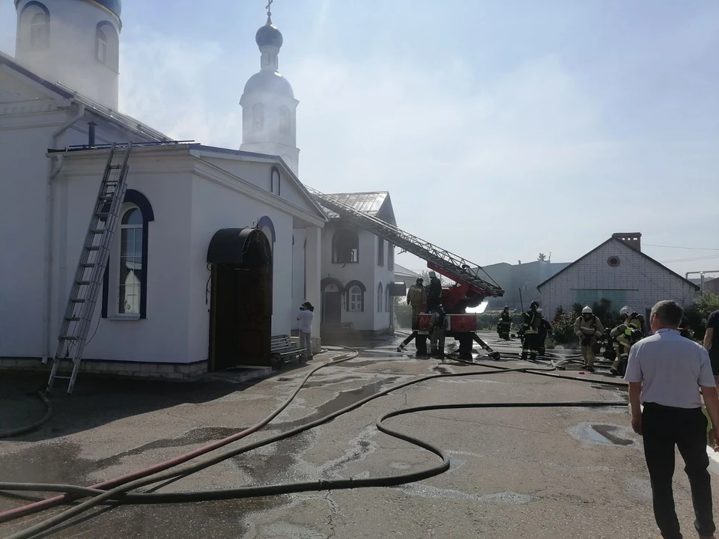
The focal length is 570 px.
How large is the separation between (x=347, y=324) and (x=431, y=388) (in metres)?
18.9

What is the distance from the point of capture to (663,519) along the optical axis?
3.78 meters

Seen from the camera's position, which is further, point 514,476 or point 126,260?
point 126,260

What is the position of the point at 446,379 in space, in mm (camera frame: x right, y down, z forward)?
(1801, 2280, 11664)

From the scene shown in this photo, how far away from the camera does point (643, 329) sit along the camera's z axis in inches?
546

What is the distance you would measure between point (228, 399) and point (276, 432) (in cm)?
247

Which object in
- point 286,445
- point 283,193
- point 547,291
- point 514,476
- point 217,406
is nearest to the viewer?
point 514,476

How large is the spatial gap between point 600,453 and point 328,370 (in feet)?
24.4

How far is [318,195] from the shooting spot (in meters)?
29.6

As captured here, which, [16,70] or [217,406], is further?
[16,70]

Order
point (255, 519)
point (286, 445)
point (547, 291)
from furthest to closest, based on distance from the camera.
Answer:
point (547, 291), point (286, 445), point (255, 519)

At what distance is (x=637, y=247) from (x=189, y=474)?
27809 millimetres

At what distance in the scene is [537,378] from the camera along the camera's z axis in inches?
481

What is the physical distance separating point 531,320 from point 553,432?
10147 mm

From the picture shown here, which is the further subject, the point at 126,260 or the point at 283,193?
the point at 283,193

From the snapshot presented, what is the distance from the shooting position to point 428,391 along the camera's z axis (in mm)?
10148

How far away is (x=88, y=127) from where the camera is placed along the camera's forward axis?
12.1 meters

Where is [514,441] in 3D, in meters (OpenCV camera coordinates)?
(1.85, 2.06, 6.78)

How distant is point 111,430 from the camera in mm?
7066

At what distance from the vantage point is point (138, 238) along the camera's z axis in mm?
11328

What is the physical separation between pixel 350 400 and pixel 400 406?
93 cm

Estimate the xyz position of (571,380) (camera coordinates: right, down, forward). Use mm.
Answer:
(4512, 2363, 12008)

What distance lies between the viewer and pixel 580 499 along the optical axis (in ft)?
15.8
